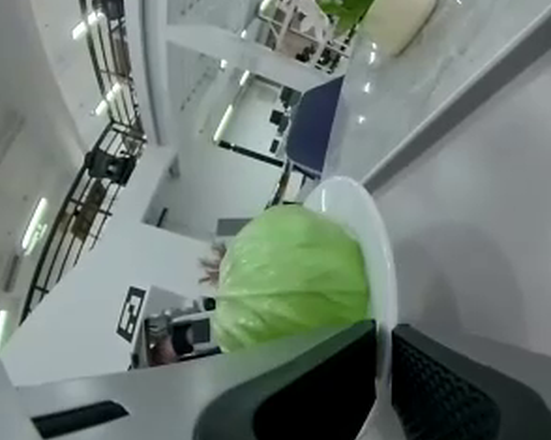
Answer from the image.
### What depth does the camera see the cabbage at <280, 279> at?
5.3 inches

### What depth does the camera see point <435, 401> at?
2.7 inches

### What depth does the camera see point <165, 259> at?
117.0 inches

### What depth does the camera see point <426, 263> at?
6.8 inches

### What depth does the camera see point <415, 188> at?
8.0 inches

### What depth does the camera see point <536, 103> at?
3.8 inches

